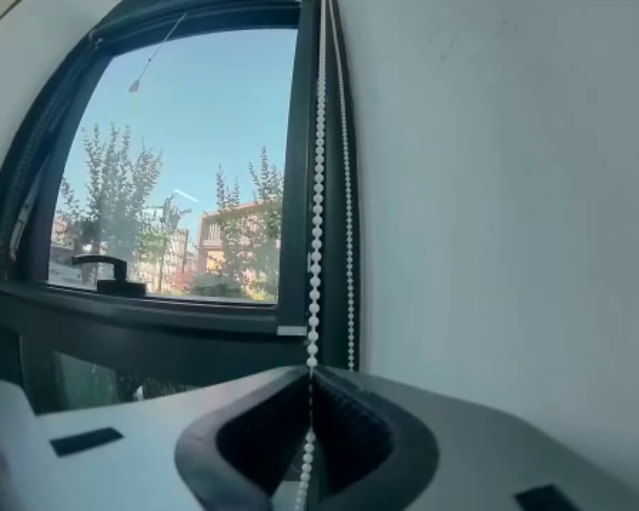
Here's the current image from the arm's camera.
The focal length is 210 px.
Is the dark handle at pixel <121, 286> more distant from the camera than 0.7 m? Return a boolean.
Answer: False
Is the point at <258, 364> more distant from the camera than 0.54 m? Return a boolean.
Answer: False
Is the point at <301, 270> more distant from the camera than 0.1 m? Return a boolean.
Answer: True
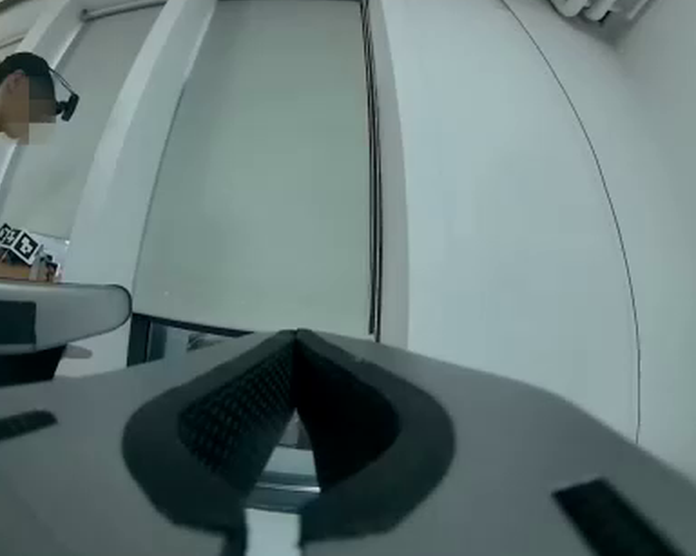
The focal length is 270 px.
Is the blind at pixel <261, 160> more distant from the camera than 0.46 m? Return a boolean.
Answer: True
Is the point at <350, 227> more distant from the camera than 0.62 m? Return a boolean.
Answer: True
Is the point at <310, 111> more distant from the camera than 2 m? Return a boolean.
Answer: False
